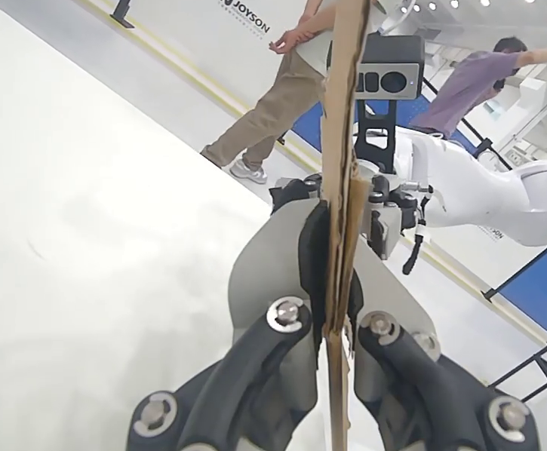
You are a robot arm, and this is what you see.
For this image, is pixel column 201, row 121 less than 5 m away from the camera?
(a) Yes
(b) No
(a) Yes
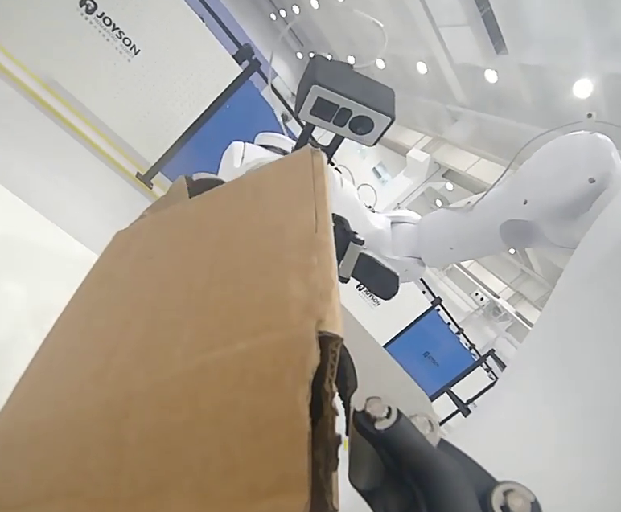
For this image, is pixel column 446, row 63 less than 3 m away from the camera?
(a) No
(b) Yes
(a) No
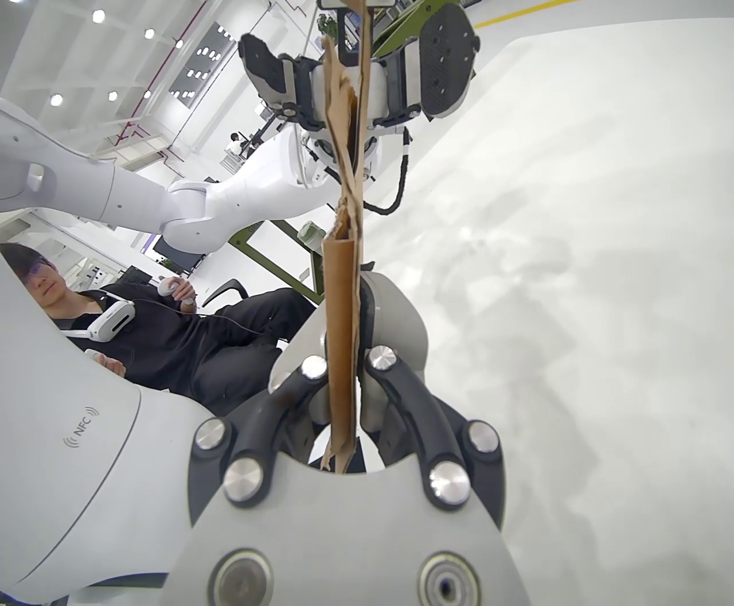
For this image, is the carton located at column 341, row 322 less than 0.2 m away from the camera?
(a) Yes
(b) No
(a) Yes
